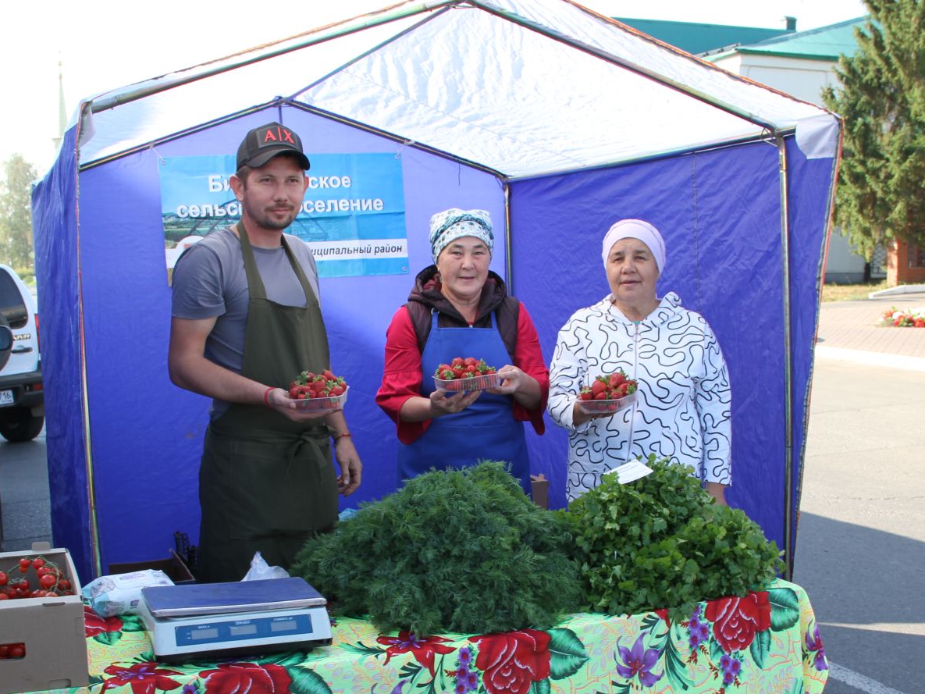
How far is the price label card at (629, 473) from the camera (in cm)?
322.5
